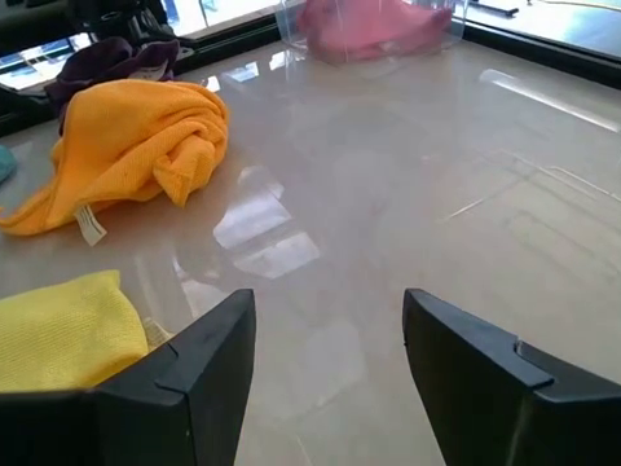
Operator: Assuming the yellow towel at (140, 148) stays put, should the white label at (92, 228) be carried down or up in the picture to reach it?
Robot: Up
Operator: Relative to the white label, is the gripper on the right or the left in this photo?
Robot: Right
Operator: In which direction, left or right, would the yellow towel at (140, 148) need to slide to be horizontally centred in this wrist-camera image?
Robot: Right
